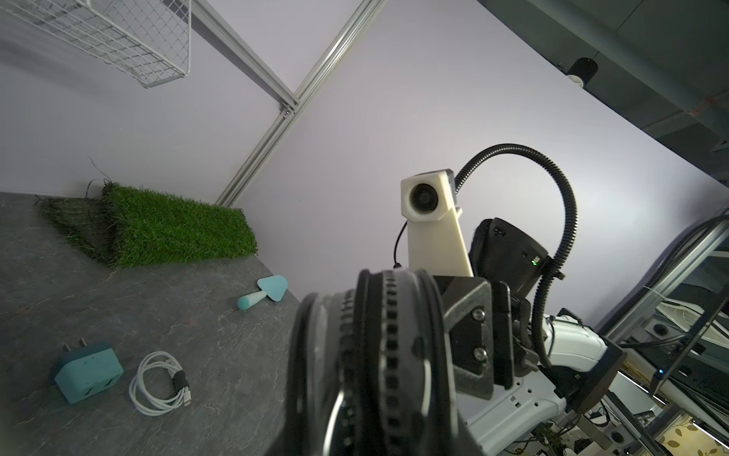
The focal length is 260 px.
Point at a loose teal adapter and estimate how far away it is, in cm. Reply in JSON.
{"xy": [87, 370], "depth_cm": 27.3}
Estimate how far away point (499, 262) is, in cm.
21.3
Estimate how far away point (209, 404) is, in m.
0.357
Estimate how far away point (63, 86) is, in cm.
38.0
